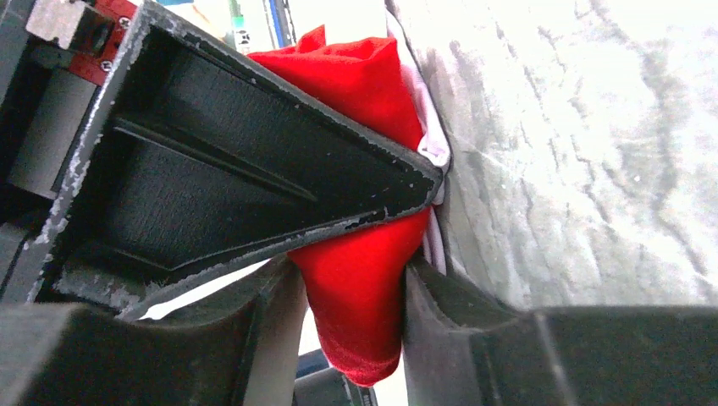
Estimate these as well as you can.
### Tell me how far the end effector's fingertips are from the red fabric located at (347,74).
Around 0.075 metres, I'd say.

